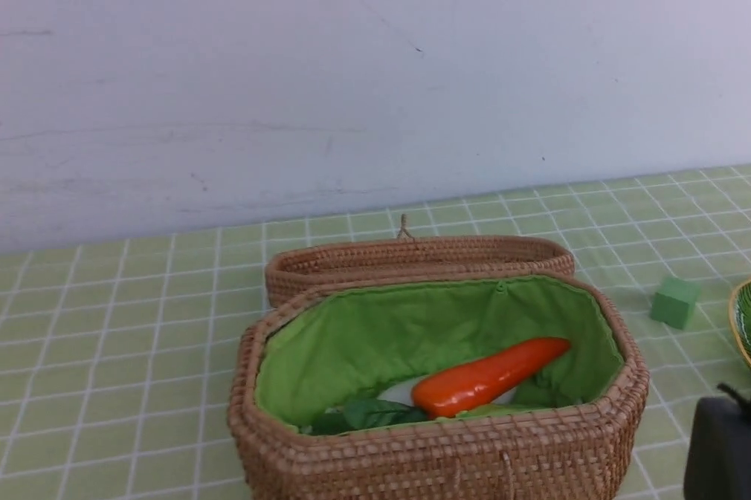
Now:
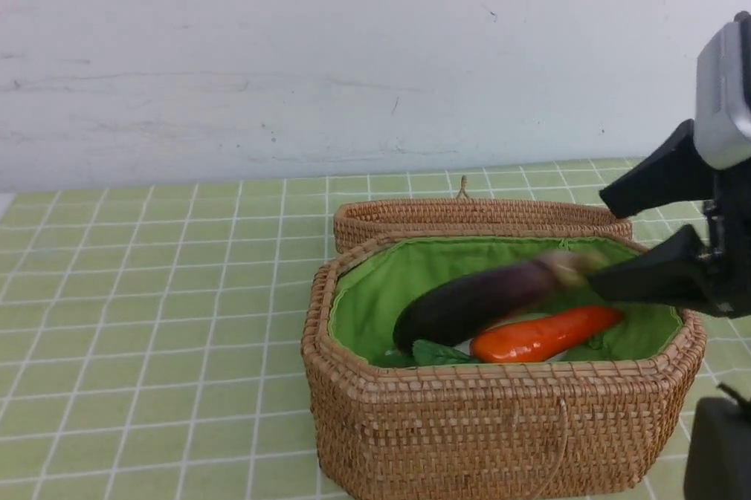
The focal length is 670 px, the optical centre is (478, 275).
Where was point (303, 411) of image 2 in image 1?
[242, 479]
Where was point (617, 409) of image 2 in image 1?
[563, 458]
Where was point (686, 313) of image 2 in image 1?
[627, 350]
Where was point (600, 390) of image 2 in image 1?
[543, 440]
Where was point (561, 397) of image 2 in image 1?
[504, 451]
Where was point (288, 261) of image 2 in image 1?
[224, 316]
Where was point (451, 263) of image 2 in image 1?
[389, 312]
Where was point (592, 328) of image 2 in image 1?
[537, 362]
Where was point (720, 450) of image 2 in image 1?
on the gripper
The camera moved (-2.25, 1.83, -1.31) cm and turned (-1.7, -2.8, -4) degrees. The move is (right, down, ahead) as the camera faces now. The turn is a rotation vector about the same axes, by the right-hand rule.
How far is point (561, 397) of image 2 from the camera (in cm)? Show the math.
Match in image 1: (504, 451)
Lens distortion: small
Corrected for the turn = (504, 451) rotated by (1.7, 2.8, 4) degrees = (525, 433)
Shift in x = 525 - 561 = -36 px
Pixels from centre = 525 - 478 = 47 px
Depth = (focal length * move right - pixels from centre * move ahead) / shift = (670 * (-2.25) - 47 * (-1.31)) / (-36) = (-1507.5 - (-61.57)) / (-36) = -1445.93 / (-36) = 40.2 cm
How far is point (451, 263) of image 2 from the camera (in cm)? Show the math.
Match in image 1: (389, 312)
Lens distortion: small
Corrected for the turn = (389, 312) rotated by (1.7, 2.8, 4) degrees = (421, 287)
Shift in x = 421 - 451 = -30 px
Pixels from centre = 421 - 478 = -57 px
Depth = (focal length * move right - pixels from centre * move ahead) / shift = (670 * (-2.25) - (-57) * (-1.31)) / (-30) = (-1507.5 - 74.67) / (-30) = -1582.17 / (-30) = 52.7 cm
